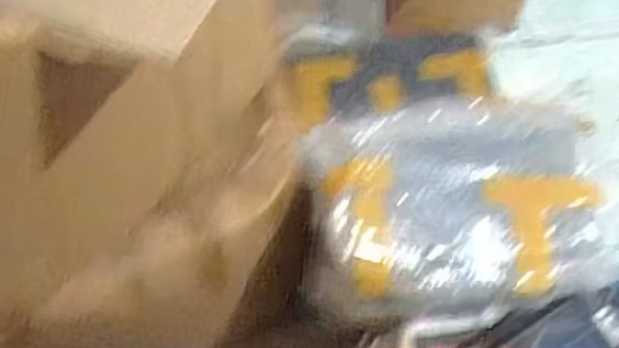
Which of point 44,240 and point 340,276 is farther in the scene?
point 340,276

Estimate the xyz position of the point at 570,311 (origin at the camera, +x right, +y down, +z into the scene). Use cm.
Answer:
(40.2, 21.1, 108.3)

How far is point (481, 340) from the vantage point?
1.084 m

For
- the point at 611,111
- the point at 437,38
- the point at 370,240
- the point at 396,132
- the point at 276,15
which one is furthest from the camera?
the point at 611,111

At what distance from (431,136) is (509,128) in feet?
0.442

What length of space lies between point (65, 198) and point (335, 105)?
579mm

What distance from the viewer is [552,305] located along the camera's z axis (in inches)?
42.73

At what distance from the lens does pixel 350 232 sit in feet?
3.127

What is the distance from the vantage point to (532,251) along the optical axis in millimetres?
973

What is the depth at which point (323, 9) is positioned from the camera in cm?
133.6

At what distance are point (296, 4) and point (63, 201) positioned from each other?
1.925 ft

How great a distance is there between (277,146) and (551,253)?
42.9cm

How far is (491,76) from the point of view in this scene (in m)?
1.331

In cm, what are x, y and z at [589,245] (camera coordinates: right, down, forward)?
(39.7, 10.1, 99.2)

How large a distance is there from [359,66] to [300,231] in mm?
443

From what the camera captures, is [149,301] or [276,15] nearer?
[149,301]

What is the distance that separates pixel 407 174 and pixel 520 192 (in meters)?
0.169

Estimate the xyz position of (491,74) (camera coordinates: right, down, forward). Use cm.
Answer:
(34.3, -18.9, 133.3)

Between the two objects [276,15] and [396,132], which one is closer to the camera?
[396,132]

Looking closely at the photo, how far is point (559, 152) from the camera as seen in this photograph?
1.090m

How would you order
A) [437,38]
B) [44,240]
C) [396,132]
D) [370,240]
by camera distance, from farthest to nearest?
[437,38], [396,132], [370,240], [44,240]

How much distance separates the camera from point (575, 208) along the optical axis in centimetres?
101.2

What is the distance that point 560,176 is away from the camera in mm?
1059
